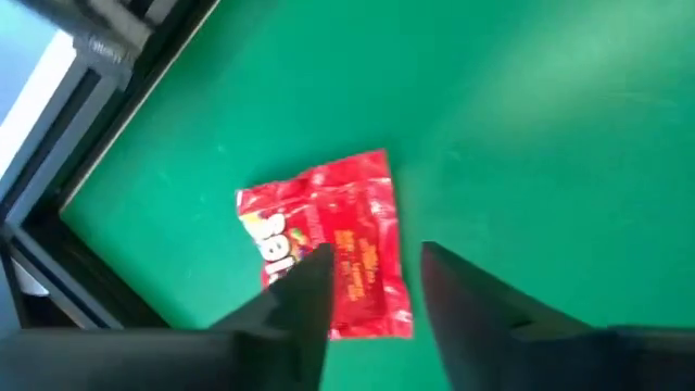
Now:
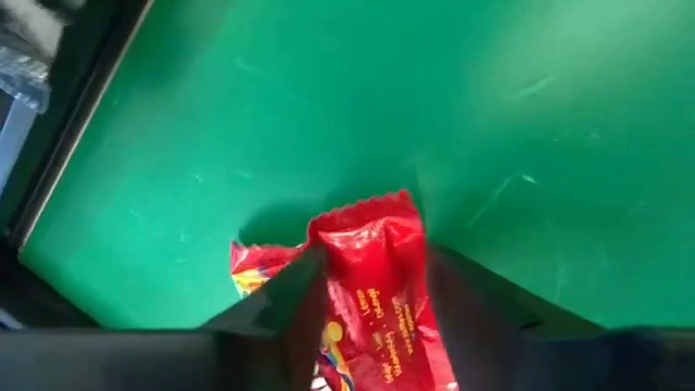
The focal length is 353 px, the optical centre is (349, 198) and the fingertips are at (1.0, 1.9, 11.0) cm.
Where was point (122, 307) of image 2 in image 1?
[142, 257]
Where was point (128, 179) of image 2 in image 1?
[164, 148]
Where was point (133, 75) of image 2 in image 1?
[182, 72]
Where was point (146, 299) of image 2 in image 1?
[164, 249]
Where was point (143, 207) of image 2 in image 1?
[173, 172]
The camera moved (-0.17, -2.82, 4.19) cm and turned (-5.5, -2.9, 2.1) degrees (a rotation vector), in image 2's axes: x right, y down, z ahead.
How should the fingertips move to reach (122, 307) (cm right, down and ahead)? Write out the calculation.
Same point in image 1: (142, 257)
Lens distortion: small
With the camera's turn undone = (142, 257) rotated by (5.5, 2.9, -2.1) degrees = (169, 228)
Parallax in y = 228 - 307 = -79 px
Pixels from centre = 228 - 198 = 30 px
Depth = (focal length × move down - pixels from centre × move ahead) / parallax = (353 × (-2.82) - 30 × 4.19) / (-79) = (-995.46 - 125.7) / (-79) = -1121.16 / (-79) = 14.2 cm
Right of the camera ≈ -9.3 cm
Down from the camera ≈ 4.5 cm
Offset = (right, down, depth) - fingertips = (-9.3, 4.5, 14.2) - (1.0, 1.9, 11.0) = (-10.3, 2.6, 3.2) cm
Between the fingers? no
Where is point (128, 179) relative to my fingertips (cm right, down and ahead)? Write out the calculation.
Same point in image 1: (164, 148)
Lens distortion: small
With the camera's turn undone = (164, 148) rotated by (5.5, 2.9, -2.1) degrees = (181, 121)
Parallax in y = 121 - 179 = -58 px
Pixels from centre = 121 - 198 = -77 px
Depth = (focal length × move down - pixels from centre × move ahead) / parallax = (353 × (-2.82) - (-77) × 4.19) / (-58) = (-995.46 - (-322.63)) / (-58) = -672.83 / (-58) = 11.6 cm
Right of the camera = (x - centre x) × depth / focal length = (128 - 349) × 11.6 / 353 = -7.3 cm
Down from the camera = (y - centre y) × depth / focal length = (179 - 198) × 11.6 / 353 = -0.6 cm
Offset = (right, down, depth) - fingertips = (-7.3, -0.6, 11.6) - (1.0, 1.9, 11.0) = (-8.3, -2.5, 0.6) cm
Between the fingers? no
